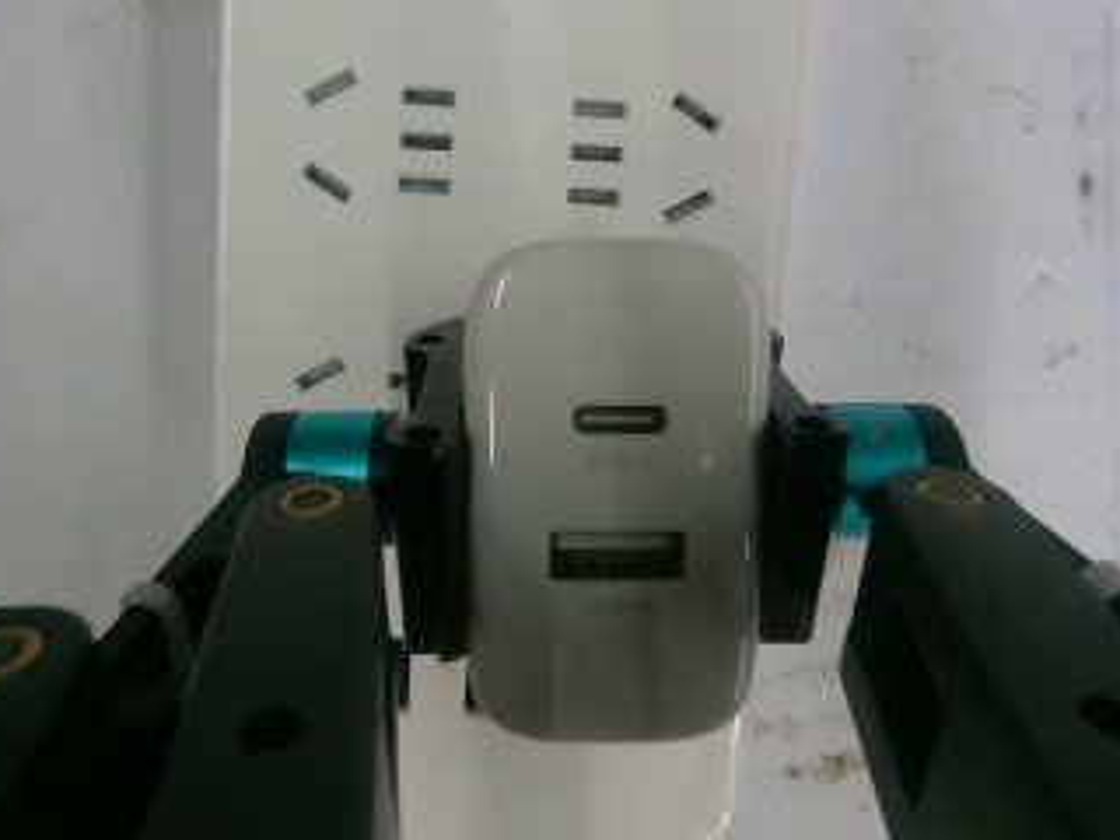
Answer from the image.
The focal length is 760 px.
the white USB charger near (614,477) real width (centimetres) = 2.4
